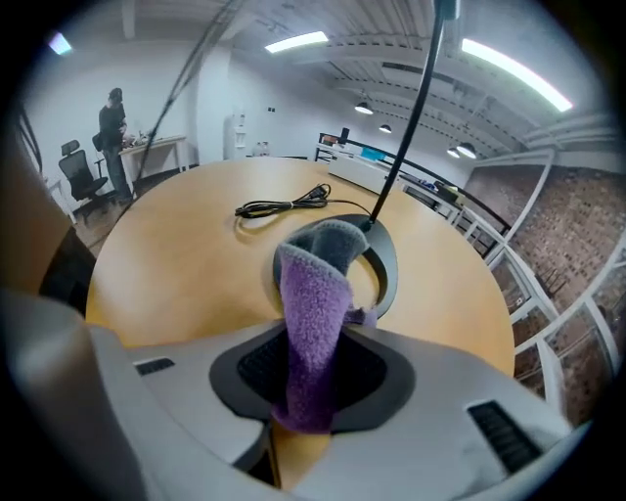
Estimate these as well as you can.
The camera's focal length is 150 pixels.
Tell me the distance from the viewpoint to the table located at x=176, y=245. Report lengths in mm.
141 mm.

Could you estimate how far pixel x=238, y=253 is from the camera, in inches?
6.1 in.

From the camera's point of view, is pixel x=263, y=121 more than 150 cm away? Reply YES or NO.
YES.

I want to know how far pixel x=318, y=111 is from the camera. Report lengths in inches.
142.9 in.

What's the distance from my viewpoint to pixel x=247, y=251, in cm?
15.9 cm.

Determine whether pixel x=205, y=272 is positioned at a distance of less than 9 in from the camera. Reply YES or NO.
YES.

